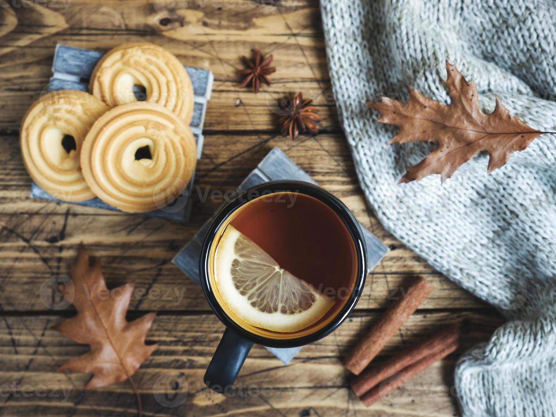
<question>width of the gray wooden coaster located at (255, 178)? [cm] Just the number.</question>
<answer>10.8</answer>
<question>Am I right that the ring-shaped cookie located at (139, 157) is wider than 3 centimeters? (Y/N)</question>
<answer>Y</answer>
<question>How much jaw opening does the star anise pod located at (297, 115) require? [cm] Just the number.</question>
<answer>2.8</answer>
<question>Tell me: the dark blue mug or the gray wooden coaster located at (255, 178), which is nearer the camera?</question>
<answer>dark blue mug</answer>
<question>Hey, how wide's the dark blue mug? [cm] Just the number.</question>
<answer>7.8</answer>
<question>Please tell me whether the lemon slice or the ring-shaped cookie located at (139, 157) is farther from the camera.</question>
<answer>ring-shaped cookie</answer>
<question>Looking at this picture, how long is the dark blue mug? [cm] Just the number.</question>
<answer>11.3</answer>
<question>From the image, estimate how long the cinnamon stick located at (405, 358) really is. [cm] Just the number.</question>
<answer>7.6</answer>
